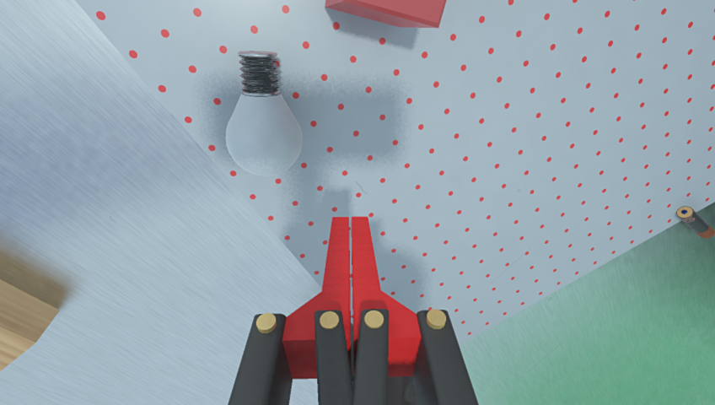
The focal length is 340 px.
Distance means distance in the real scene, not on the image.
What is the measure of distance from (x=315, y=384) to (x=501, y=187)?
0.211 meters

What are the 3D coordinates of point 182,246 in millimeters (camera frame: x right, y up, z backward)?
(-102, -26, -199)

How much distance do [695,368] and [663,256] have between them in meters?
0.237

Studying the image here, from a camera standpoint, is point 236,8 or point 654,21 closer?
point 236,8

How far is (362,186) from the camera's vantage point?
0.206m

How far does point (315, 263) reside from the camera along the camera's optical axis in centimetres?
22.4

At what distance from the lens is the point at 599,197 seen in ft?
0.828

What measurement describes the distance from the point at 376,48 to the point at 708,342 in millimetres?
511

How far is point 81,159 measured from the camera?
0.167m

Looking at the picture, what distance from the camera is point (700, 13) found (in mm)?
202

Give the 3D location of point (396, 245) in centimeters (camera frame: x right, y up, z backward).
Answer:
(2.6, -2.9, -23.1)

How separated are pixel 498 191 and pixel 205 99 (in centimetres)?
18.4

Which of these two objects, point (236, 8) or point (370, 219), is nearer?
point (236, 8)

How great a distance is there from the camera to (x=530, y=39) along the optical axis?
7.37 inches

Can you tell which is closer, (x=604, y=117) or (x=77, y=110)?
(x=77, y=110)

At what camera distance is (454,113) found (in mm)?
197

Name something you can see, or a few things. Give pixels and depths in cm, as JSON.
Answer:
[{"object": "battery", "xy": [696, 222], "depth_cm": 27.3}, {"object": "bulb", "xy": [262, 120], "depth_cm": 14.6}]

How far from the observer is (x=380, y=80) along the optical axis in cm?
18.0
